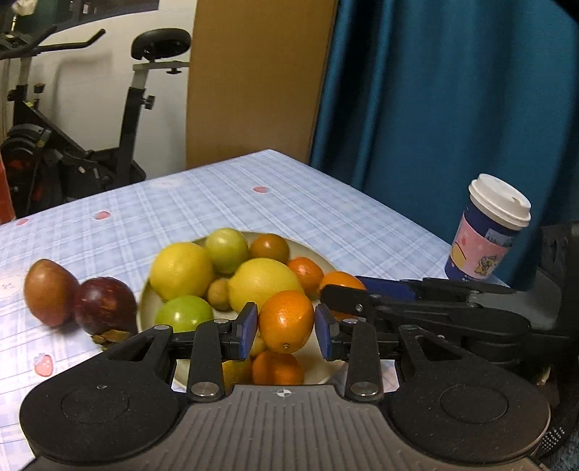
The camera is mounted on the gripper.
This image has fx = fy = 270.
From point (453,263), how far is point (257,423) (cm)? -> Somewhere around 33.5 cm.
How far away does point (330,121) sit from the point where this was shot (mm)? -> Close to 617 mm.
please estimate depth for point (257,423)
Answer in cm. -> Its depth is about 4.8 cm.
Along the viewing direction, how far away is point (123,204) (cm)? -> I'd say 36.7 cm.
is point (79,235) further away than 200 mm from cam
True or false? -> true
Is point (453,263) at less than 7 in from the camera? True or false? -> false
